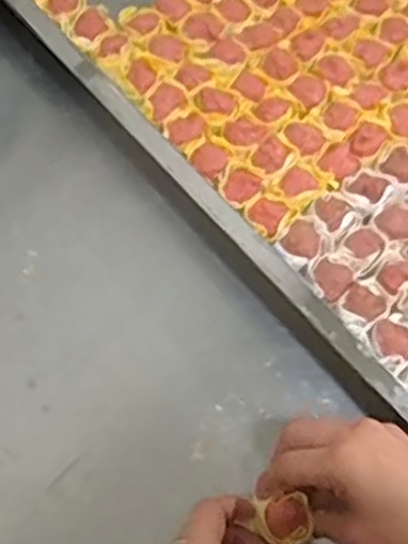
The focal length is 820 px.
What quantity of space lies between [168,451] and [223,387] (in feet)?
0.180

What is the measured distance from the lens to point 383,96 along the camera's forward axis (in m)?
0.592

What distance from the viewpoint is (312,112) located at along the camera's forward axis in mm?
586

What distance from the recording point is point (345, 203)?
1.822 feet

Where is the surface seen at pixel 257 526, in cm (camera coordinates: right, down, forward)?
(3.1, 14.6, 46.5)

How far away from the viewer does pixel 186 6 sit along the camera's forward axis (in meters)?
0.620

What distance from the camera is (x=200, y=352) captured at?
0.537 meters

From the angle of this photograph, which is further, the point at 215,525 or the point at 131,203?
the point at 131,203

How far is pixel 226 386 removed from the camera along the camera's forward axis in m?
0.529

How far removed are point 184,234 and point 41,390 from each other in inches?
5.80

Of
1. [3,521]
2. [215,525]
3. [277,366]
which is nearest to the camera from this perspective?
[215,525]

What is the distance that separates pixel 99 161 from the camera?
1.972 feet

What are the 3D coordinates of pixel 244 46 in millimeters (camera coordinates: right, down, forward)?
(28, -161, 605)

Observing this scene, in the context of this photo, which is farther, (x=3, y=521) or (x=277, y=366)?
(x=277, y=366)

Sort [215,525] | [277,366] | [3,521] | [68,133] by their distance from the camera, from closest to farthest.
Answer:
1. [215,525]
2. [3,521]
3. [277,366]
4. [68,133]

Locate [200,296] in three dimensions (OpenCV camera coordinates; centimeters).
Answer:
(-0.3, 1.7, 55.4)

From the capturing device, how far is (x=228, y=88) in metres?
0.594

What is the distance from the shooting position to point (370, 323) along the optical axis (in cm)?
51.6

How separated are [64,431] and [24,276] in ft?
0.369

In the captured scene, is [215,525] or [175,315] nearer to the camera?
[215,525]

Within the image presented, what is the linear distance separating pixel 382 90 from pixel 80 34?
8.71 inches

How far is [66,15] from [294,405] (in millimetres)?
331

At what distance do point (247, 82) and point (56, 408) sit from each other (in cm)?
26.6
